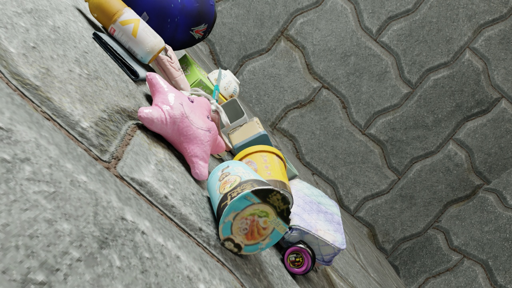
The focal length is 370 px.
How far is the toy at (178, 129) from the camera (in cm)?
63.6
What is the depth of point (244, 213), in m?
0.50
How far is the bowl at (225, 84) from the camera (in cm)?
112.6
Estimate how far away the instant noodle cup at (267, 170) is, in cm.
72.1
